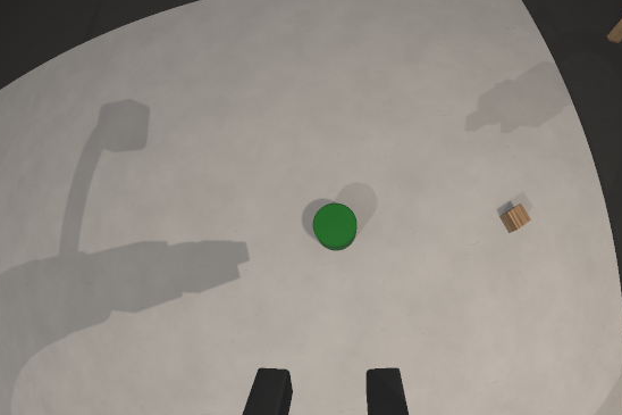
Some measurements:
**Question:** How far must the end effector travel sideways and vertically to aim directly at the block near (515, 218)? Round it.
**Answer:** Right 0.21m, then up 0.00m

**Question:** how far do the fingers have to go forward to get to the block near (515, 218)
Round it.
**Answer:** About 0.25m

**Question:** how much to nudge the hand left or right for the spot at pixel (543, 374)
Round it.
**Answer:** Right 0.26m

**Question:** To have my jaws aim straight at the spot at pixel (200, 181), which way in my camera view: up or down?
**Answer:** Up

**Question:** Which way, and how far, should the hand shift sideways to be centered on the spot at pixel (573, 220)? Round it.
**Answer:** Right 0.33m

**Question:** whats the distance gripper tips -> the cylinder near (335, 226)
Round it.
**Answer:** About 0.23m

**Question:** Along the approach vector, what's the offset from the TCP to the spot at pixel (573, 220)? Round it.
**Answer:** About 0.27m

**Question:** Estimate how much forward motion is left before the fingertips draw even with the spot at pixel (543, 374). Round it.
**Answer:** About 0.18m

